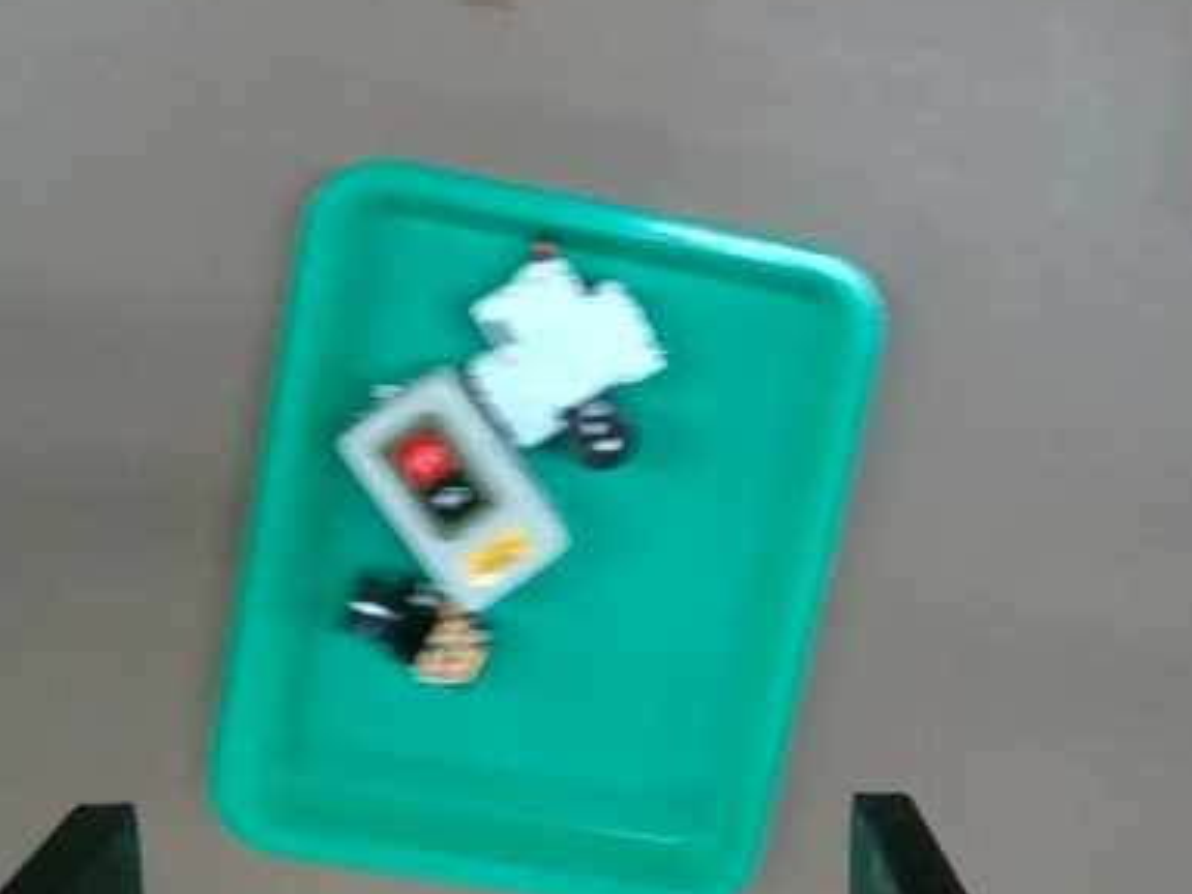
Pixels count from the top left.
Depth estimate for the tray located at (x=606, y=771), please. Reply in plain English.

The tray located at (x=606, y=771) sits 59.9 cm from the camera.

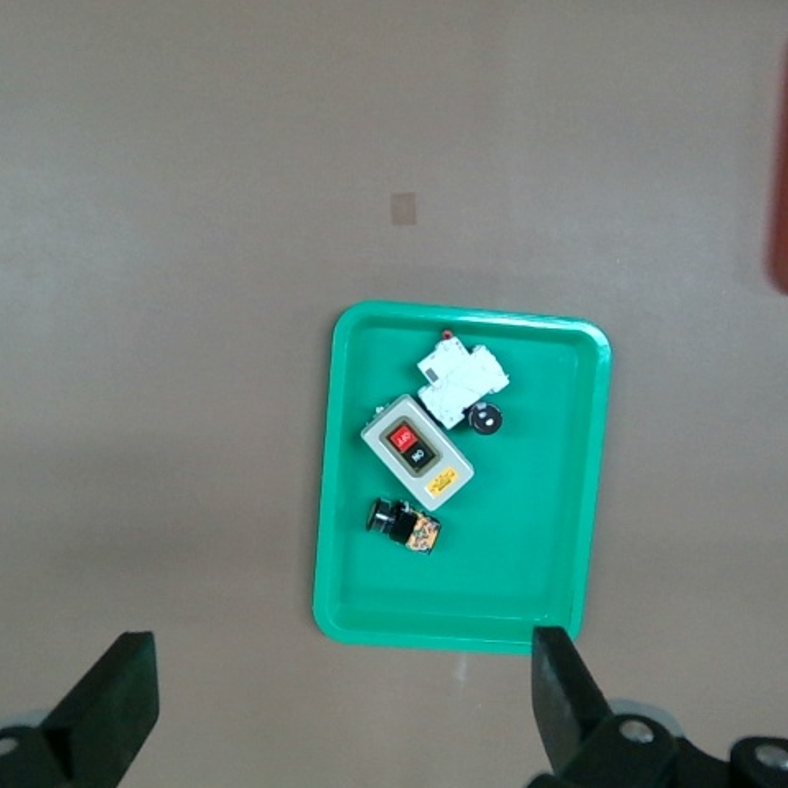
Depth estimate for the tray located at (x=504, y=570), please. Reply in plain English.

The tray located at (x=504, y=570) sits 64.0 cm from the camera.

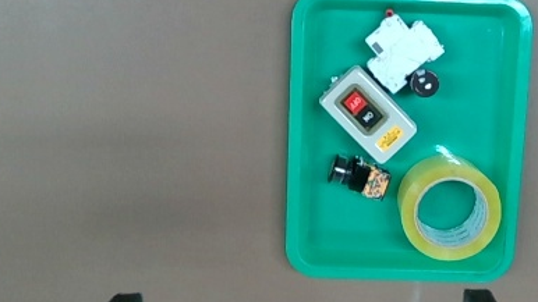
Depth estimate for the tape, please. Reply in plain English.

The tape sits 60.5 cm from the camera.

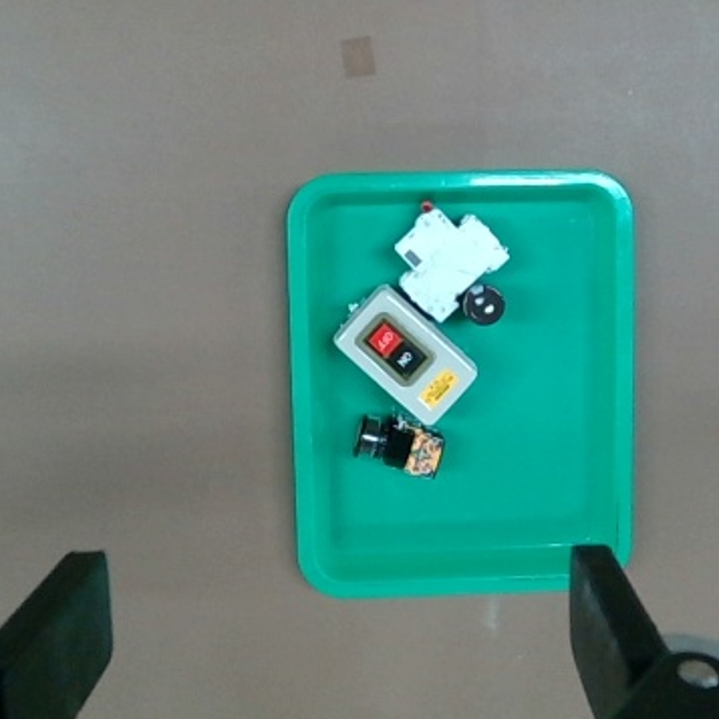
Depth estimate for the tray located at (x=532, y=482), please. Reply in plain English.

The tray located at (x=532, y=482) sits 63.3 cm from the camera.

